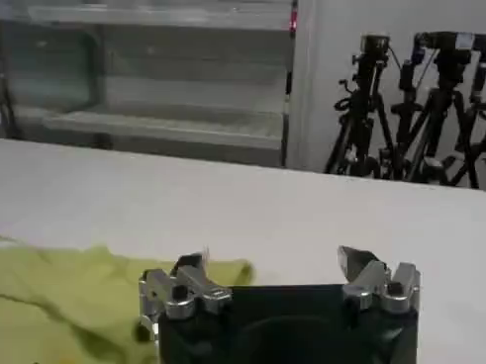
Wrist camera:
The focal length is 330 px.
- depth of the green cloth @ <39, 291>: 31.6 centimeters.
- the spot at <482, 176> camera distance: 137.1 centimeters.
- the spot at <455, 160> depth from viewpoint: 116.8 centimeters.
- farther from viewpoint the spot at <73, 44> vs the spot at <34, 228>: The spot at <73, 44>.
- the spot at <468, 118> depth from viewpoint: 110.1 centimeters.
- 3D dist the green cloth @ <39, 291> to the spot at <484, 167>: 164.2 centimeters.
